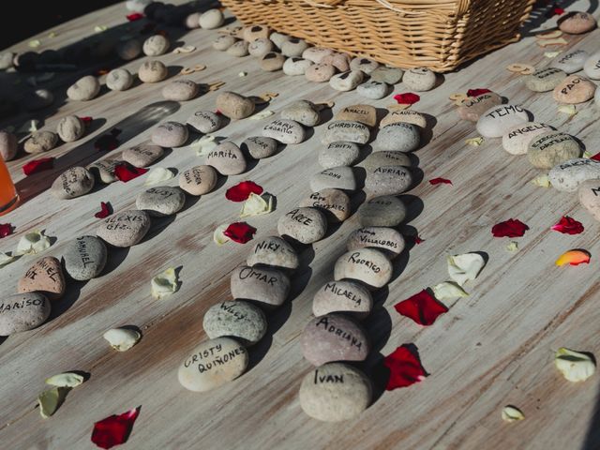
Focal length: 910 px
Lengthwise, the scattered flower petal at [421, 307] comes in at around 46 mm.
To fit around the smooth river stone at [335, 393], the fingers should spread 57 mm.
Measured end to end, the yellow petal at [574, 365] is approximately 33 mm.
